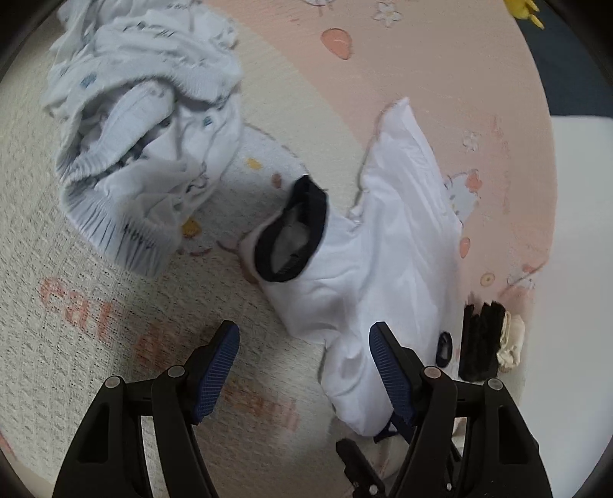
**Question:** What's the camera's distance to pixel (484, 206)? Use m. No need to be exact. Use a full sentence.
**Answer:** Pixel (484, 206) appears at a camera distance of 0.50 m.

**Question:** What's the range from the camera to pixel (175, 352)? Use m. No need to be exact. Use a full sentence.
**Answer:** The distance between the lens and pixel (175, 352) is 0.10 m.

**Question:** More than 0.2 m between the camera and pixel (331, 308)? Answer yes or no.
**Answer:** No

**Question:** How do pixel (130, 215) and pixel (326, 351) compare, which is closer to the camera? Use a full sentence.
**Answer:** When pixel (130, 215) and pixel (326, 351) are compared by distance to the camera, the closer is pixel (130, 215).

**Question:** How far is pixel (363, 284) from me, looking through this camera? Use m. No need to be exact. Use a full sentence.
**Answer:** The camera is separated from pixel (363, 284) by 0.19 m.

